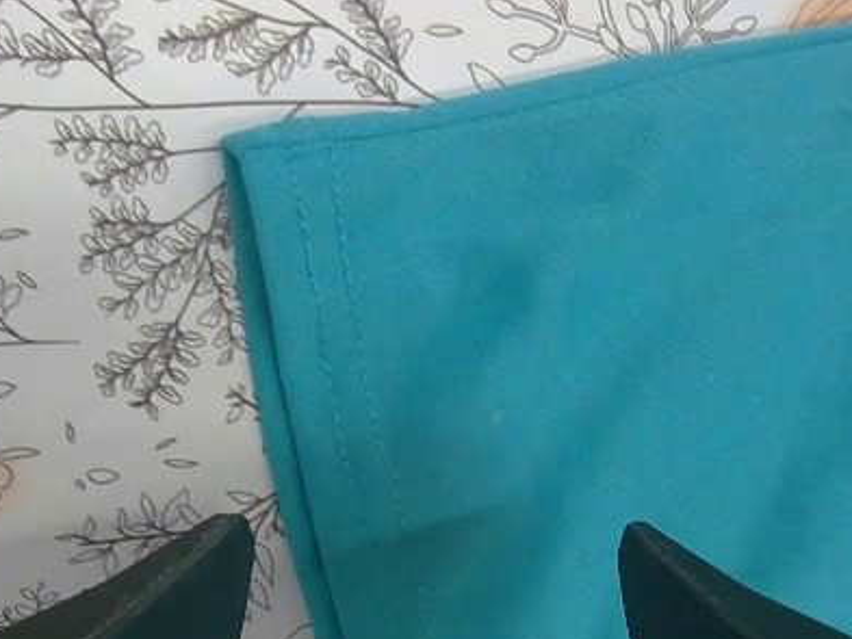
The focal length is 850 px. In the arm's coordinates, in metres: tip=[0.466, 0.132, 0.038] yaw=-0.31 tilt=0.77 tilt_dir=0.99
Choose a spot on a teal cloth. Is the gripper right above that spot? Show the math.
Teal cloth: at (792, 302)
Spot straight below the gripper: (405, 511)
Gap right in the image ≈ 0.084 m
Gap up in the image ≈ 0.042 m
Image right, in the arm's axes = (cos(yaw), sin(yaw)) = (cos(-0.31), sin(-0.31)) = (0.952, -0.305)
Image up, in the arm's axes = (-sin(yaw), cos(yaw)) = (0.305, 0.952)
Move = gap right * image right + gap up * image up = 0.084 * (0.952, -0.305) + 0.042 * (0.305, 0.952) = (0.093, 0.014) m
Target = tip + move = (0.466, 0.132) + (0.093, 0.014) = (0.559, 0.146) m
Length of the move = sqrt(0.093^2 + 0.014^2) = 0.094 m
Lined up (within 0.02 m)? 0.094 >= 0.02, so no
